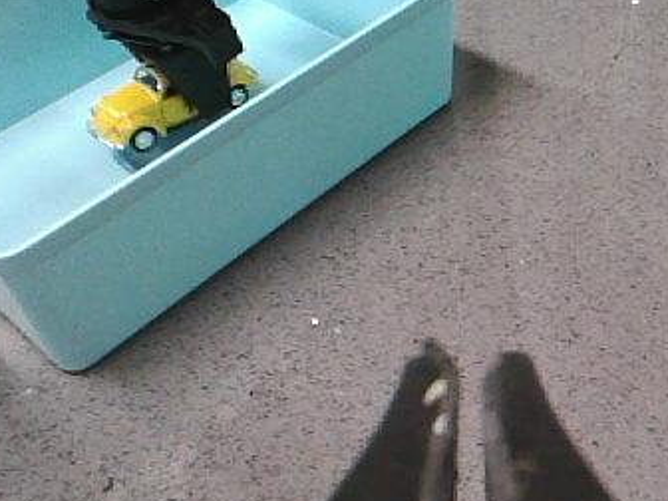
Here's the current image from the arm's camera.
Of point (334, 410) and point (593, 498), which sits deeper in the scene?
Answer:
I think point (334, 410).
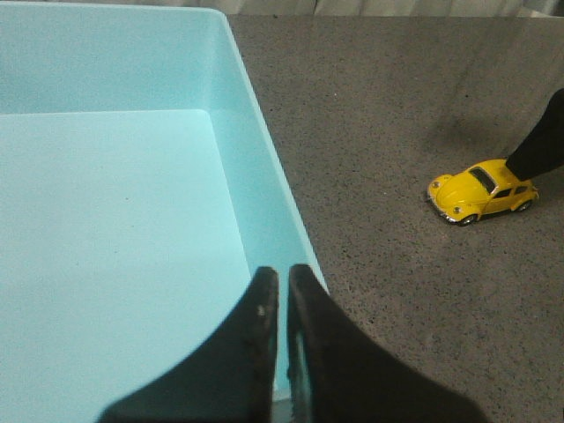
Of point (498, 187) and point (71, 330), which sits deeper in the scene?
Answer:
I think point (498, 187).
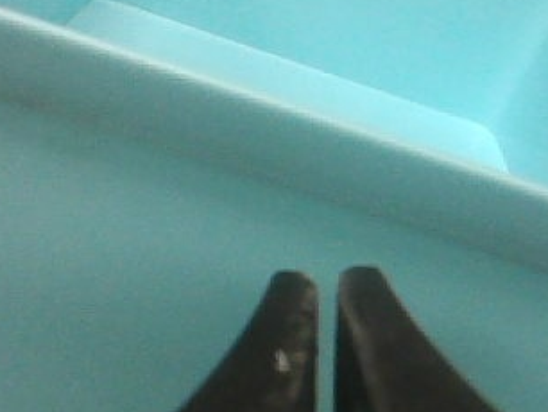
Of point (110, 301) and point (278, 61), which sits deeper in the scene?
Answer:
I think point (278, 61).
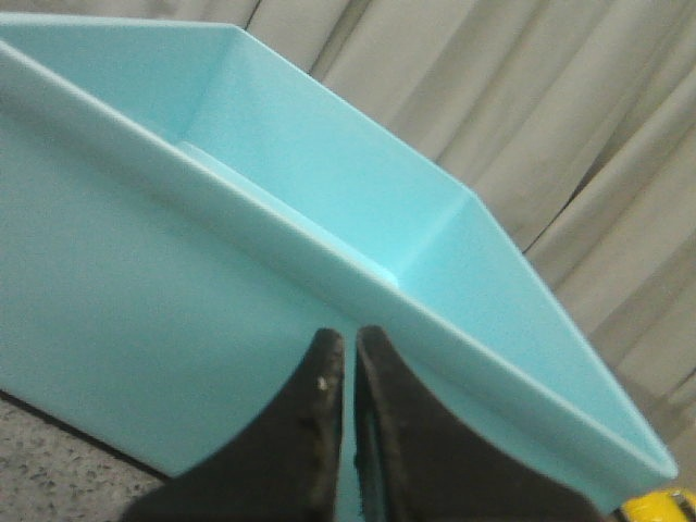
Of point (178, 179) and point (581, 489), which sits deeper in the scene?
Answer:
I think point (581, 489).
